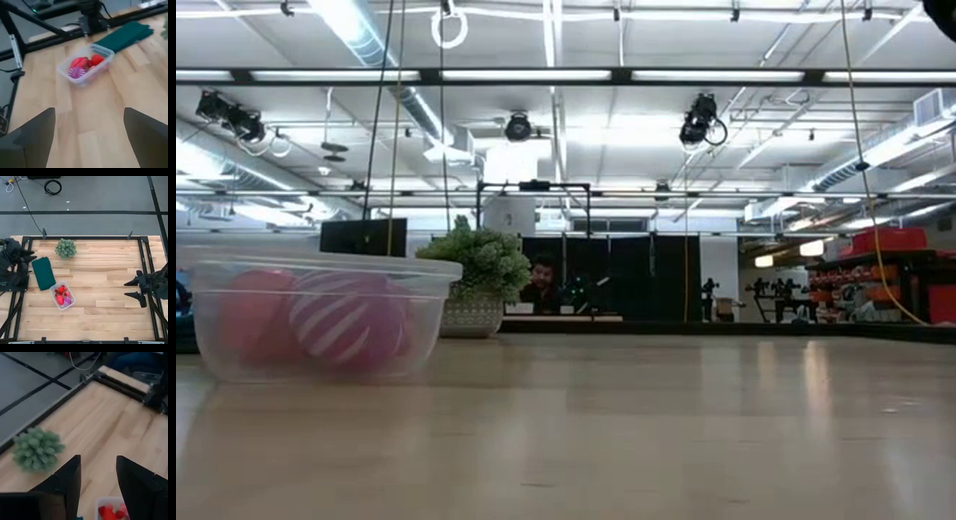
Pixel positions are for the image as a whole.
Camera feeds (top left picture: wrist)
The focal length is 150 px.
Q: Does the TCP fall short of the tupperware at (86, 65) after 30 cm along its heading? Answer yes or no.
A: yes
